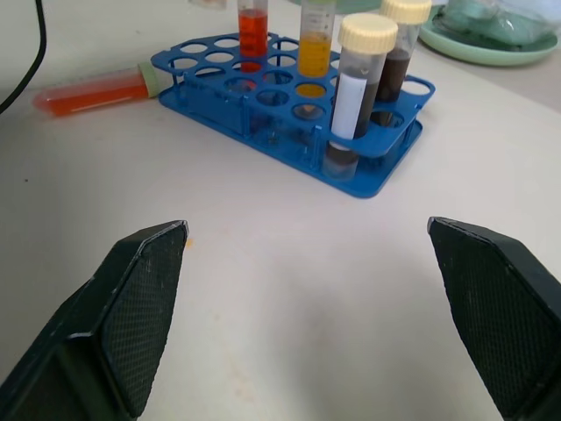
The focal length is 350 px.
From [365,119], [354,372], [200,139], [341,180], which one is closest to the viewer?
[354,372]

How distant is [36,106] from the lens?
33.9 cm

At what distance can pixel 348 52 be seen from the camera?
0.658 feet

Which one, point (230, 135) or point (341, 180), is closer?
point (341, 180)

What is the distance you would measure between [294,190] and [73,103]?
0.225 meters

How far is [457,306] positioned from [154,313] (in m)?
0.072

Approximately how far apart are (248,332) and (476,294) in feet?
0.443

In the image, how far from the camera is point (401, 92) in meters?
0.290

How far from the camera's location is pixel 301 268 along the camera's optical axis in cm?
21.8

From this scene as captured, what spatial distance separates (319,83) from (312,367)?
22.6 centimetres

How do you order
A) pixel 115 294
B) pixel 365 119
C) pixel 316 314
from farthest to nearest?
pixel 365 119
pixel 316 314
pixel 115 294

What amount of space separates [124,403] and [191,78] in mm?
283

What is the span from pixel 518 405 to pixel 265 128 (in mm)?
271

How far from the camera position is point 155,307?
7.6 cm

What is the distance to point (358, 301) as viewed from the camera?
0.201 metres

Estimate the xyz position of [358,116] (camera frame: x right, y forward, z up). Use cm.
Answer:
(5.5, 23.2, 6.3)

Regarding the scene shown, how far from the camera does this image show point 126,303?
0.063 meters

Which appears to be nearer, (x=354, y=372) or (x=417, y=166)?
(x=354, y=372)

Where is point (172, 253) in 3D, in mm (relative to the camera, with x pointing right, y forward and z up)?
(-27, 89, -11)

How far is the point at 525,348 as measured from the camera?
63mm

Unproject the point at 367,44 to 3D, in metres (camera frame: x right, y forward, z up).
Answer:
(0.051, 0.191, 0.093)

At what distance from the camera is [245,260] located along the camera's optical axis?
22.1 cm
